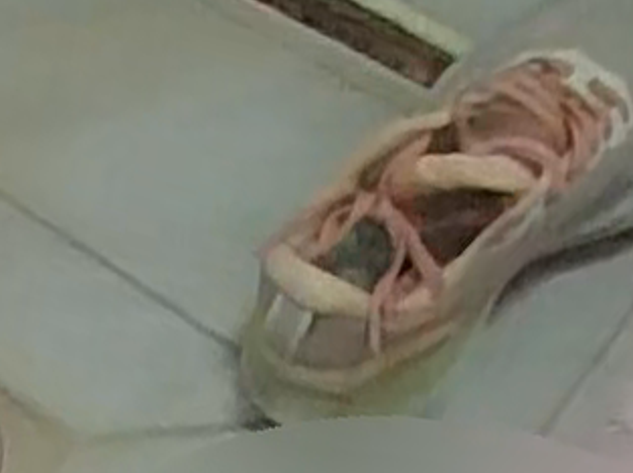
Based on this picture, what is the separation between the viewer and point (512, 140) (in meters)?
0.564

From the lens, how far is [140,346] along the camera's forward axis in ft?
2.032

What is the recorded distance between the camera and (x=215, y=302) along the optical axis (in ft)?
2.080

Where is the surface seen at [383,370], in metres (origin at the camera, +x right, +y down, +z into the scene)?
(0.024, 0.049, 0.542)

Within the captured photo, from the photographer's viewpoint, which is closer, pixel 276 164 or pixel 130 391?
pixel 130 391

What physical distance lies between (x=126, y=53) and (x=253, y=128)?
0.077 m

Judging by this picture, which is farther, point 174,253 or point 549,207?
point 174,253

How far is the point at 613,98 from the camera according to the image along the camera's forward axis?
56.6 cm

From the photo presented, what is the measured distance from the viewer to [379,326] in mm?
527

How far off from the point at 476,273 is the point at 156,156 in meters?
0.194

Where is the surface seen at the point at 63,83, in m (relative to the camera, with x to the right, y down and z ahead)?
(-0.120, -0.073, 0.693)

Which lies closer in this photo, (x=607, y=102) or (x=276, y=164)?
(x=607, y=102)

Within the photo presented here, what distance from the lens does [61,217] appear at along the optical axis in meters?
0.650

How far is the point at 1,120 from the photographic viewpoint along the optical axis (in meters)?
0.687

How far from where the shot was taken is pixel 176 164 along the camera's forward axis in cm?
67.8

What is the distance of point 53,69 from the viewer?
698 mm

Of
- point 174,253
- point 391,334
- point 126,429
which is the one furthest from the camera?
point 174,253

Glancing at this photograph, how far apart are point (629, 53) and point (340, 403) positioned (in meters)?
0.217

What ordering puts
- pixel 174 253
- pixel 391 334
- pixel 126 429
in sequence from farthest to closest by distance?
1. pixel 174 253
2. pixel 126 429
3. pixel 391 334

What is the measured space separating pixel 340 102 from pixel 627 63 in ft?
0.428

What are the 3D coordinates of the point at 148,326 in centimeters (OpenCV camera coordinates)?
(-7.2, 3.9, 62.8)

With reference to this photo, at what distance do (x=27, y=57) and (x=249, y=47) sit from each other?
4.23 inches

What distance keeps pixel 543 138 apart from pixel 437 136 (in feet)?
0.126
